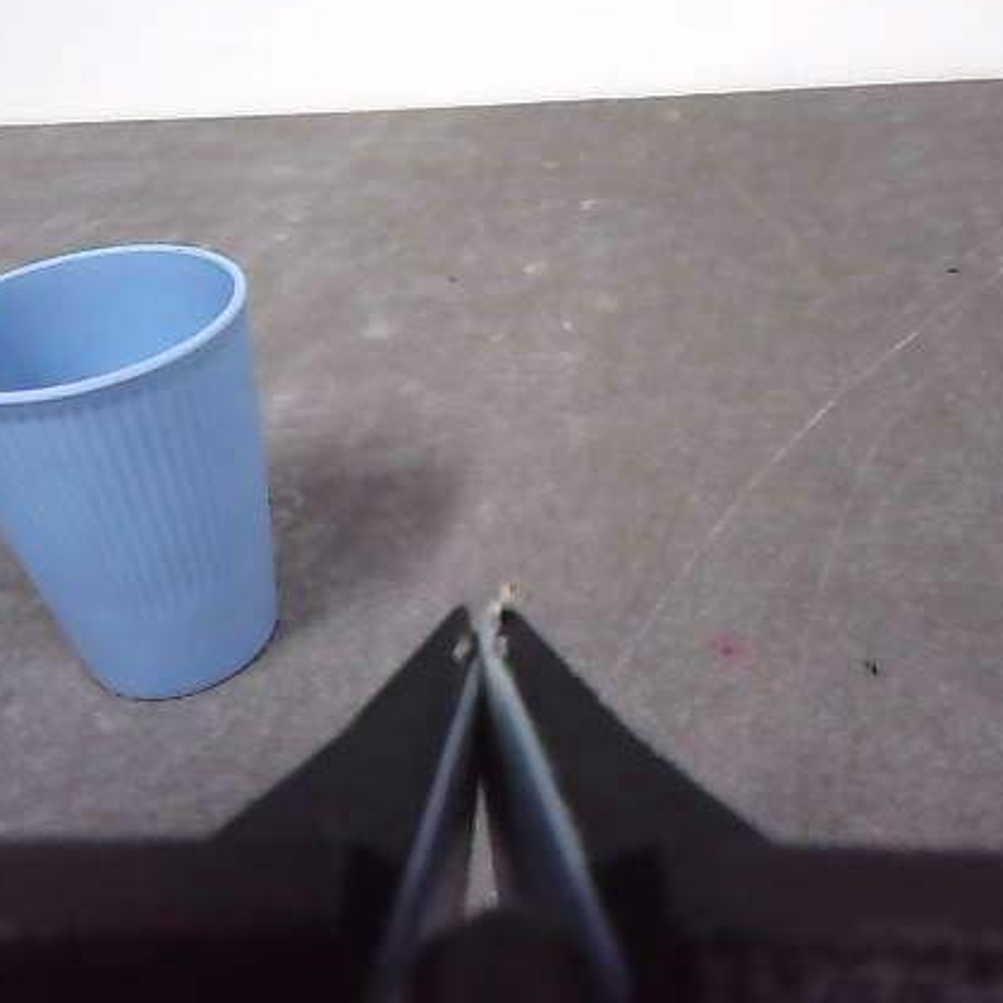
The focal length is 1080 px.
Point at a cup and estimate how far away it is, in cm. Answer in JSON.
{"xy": [168, 518], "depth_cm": 26.5}
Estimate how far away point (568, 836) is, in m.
0.081
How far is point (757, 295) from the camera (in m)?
0.467
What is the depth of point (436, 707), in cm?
10.1
